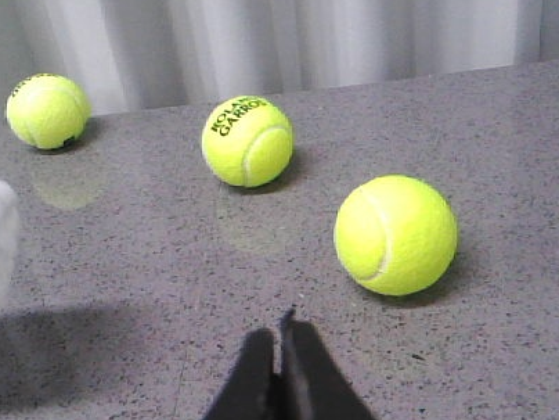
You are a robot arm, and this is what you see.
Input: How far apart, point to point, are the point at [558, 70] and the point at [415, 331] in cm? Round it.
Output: About 37 cm.
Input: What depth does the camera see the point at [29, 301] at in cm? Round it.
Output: About 43 cm.
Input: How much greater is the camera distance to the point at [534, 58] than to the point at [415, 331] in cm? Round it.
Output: About 31 cm.
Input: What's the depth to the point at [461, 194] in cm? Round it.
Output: About 47 cm.
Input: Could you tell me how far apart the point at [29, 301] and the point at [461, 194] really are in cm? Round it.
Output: About 29 cm.
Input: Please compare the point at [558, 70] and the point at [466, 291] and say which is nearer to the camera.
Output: The point at [466, 291].
